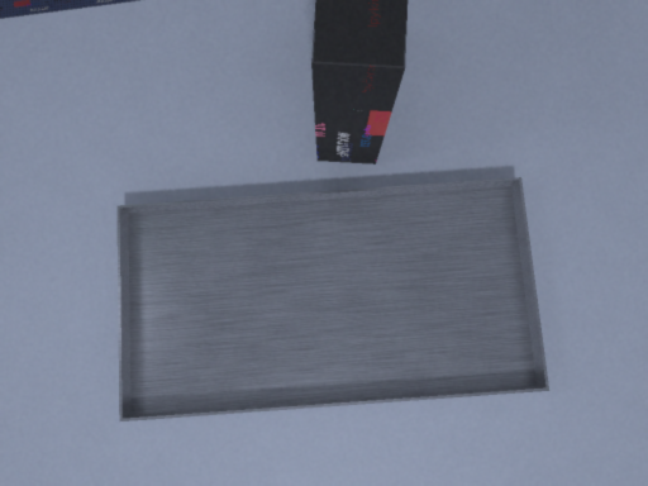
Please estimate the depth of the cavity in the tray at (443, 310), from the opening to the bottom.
1.8 cm

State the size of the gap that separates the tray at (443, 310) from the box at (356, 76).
2.4 cm

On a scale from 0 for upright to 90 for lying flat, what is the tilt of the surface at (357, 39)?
90 degrees

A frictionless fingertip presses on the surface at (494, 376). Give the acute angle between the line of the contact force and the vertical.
0 degrees

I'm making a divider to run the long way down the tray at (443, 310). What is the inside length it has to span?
31.2 cm

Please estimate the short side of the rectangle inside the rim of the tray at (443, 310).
15.8 cm

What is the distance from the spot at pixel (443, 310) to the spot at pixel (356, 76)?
20.9 cm

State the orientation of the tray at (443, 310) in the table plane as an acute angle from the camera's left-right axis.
4 degrees

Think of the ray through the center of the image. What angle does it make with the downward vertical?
9 degrees

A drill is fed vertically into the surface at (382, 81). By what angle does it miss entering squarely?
90 degrees

